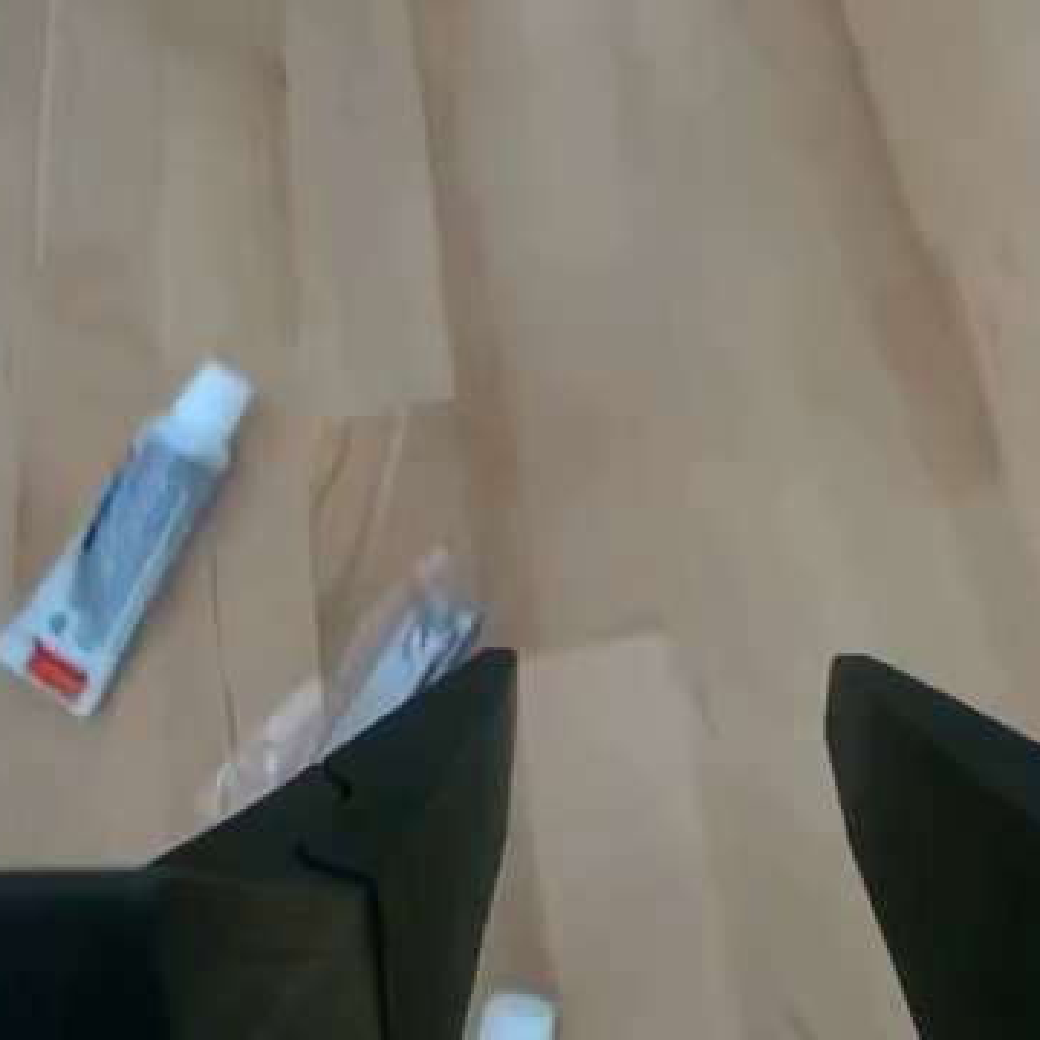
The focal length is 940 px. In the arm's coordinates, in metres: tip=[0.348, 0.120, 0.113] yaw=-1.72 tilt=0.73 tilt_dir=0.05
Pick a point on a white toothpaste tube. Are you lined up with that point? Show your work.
White toothpaste tube: at (67, 637)
Where the gripper would land if it went straight down: (737, 783)
Error right in the picture ~ -0.178 m
Error up in the picture ~ 0.039 m
Picture right, in the arm's axes = (cos(yaw), sin(yaw)) = (cos(-1.72), sin(-1.72)) = (-0.149, -0.989)
Picture up, in the arm's axes = (-sin(yaw), cos(yaw)) = (0.989, -0.149)
Move = error right * picture right + error up * picture up = -0.178 * (-0.149, -0.989) + 0.039 * (0.989, -0.149) = (0.065, 0.170) m
Goal = tip + move = (0.348, 0.120) + (0.065, 0.170) = (0.413, 0.290) m
Distance to move = sqrt(0.065**2 + 0.170**2) = 0.182 m
Lined up (within 0.02 m)? 0.182 >= 0.02, so no
